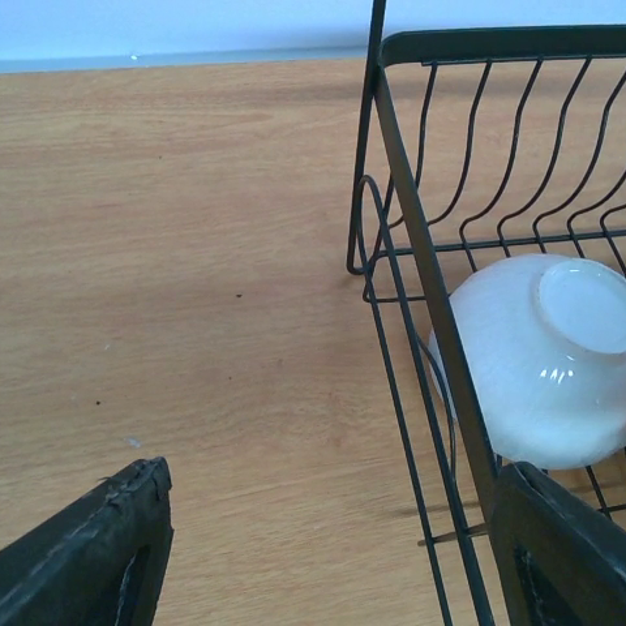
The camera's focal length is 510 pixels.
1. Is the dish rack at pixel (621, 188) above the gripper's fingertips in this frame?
yes
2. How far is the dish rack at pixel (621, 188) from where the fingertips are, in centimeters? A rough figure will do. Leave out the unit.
41
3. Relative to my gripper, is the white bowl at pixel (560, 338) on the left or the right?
right
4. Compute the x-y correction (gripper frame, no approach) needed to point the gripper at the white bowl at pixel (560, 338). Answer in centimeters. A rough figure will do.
right by 10 / down by 4
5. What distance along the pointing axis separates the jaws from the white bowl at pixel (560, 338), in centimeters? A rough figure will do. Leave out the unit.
13
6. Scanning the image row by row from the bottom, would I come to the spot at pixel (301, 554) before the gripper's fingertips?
yes
